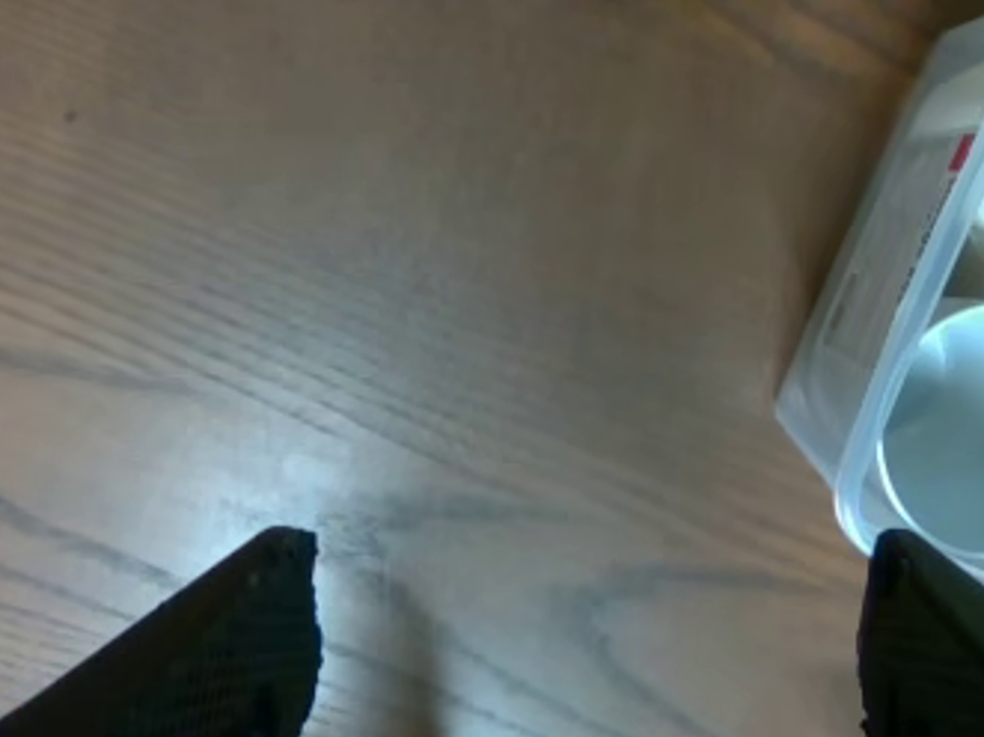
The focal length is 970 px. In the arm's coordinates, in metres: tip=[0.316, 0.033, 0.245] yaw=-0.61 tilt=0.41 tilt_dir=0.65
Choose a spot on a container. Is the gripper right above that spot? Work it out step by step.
Container: pixel (881, 298)
Spot straight below the gripper: (477, 283)
Gap right in the image ≈ 0.120 m
Gap up in the image ≈ 0.002 m
Image right, in the arm's axes = (cos(yaw), sin(yaw)) = (cos(-0.61), sin(-0.61)) = (0.820, -0.573)
Image up, in the arm's axes = (-sin(yaw), cos(yaw)) = (0.573, 0.820)
Move = gap right * image right + gap up * image up = 0.120 * (0.820, -0.573) + 0.002 * (0.573, 0.820) = (0.100, -0.067) m
Goal = tip + move = (0.316, 0.033) + (0.100, -0.067) = (0.416, -0.034) m
Length of the move = sqrt(0.100^2 + (-0.067)^2) = 0.120 m
Lined up (within 0.02 m)? 0.120 >= 0.02, so no
